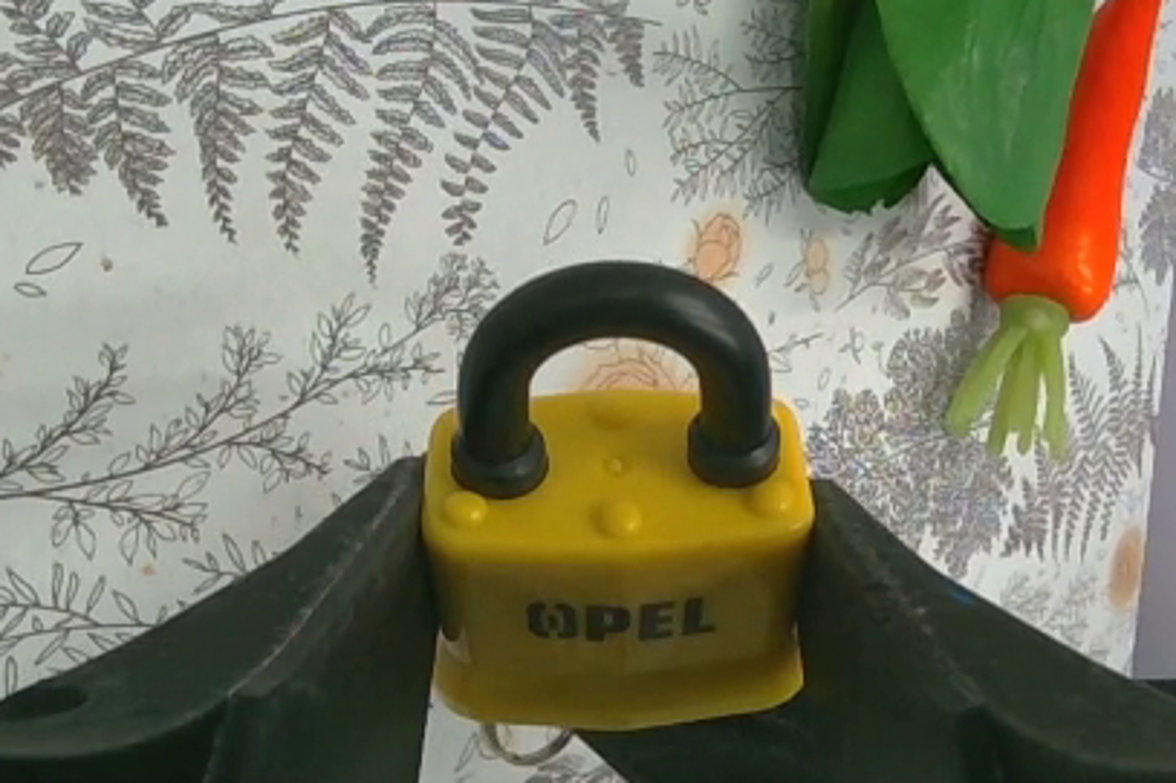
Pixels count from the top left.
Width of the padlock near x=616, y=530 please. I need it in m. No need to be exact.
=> Around 0.04 m, I'd say.
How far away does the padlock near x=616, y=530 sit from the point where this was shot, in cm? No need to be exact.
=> Approximately 12 cm.
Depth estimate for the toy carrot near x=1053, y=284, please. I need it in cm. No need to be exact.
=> Its depth is about 38 cm.
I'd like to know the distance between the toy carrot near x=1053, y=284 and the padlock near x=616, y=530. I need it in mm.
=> Best guess: 293 mm.
